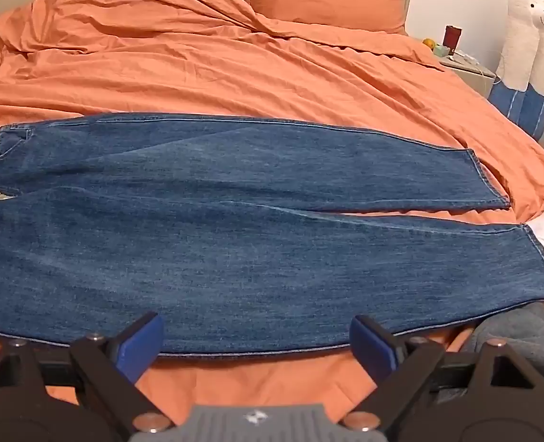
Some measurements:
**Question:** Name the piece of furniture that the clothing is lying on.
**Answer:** A bed.

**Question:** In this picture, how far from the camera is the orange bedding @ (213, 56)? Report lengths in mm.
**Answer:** Estimated at 828 mm.

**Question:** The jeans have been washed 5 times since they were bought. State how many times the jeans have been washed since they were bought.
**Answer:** The jeans have been washed 5 times.

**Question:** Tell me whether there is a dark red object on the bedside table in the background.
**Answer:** Yes, there is a dark red object on the bedside table.

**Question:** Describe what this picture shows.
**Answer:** A pair of blue jeans is laid out sideways on orange bedding, with a dark gripper at the bottom of the view and a bedside table in the background.

